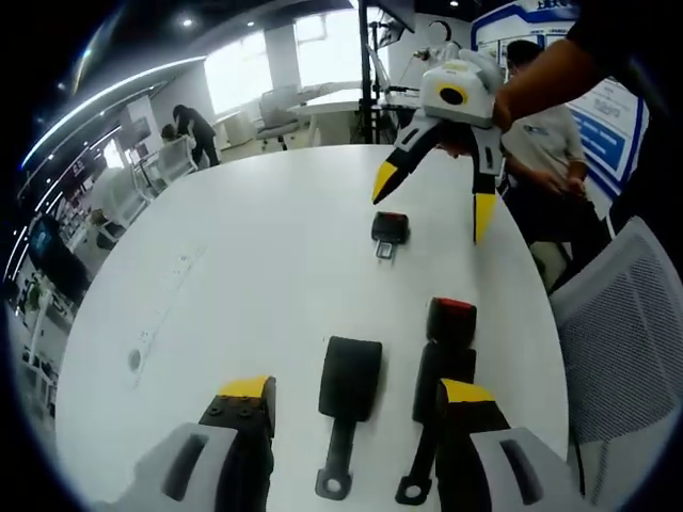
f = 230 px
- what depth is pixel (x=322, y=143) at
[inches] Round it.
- 81 inches
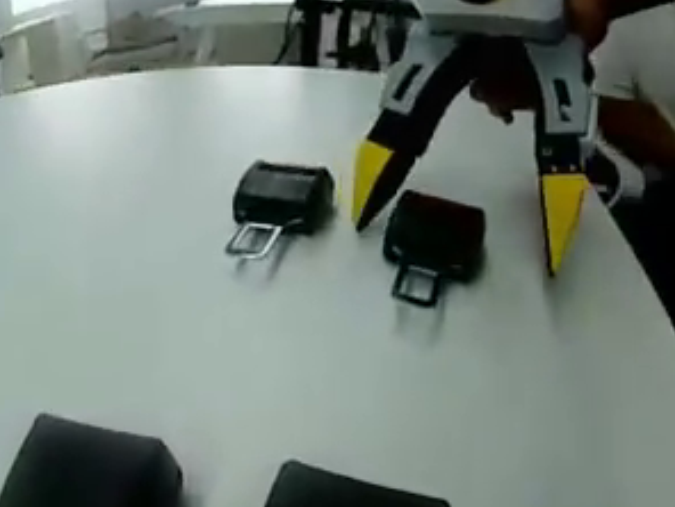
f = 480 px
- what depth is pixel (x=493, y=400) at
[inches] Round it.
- 7 inches
